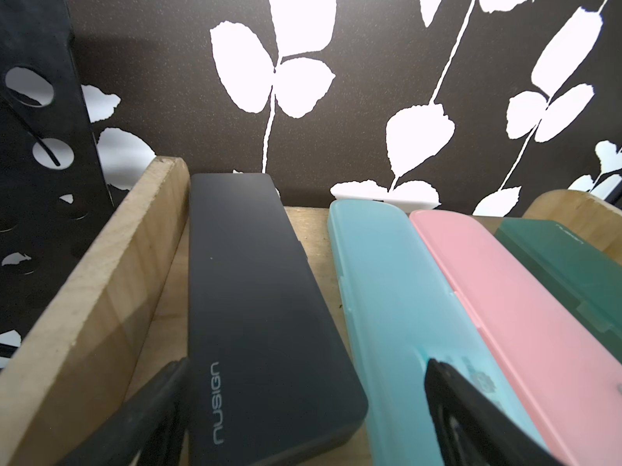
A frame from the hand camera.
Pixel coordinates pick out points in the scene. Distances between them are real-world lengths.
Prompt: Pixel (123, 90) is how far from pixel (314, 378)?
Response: 33.5 centimeters.

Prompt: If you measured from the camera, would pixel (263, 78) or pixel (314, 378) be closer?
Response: Pixel (314, 378).

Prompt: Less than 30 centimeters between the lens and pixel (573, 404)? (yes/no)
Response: Yes.

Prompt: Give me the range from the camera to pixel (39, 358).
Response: 7.8 centimeters.

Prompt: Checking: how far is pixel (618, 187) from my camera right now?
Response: 51.9 centimeters.

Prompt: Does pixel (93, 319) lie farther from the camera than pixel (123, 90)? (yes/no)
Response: No.

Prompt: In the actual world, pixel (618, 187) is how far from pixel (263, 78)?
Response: 70.9 centimeters.

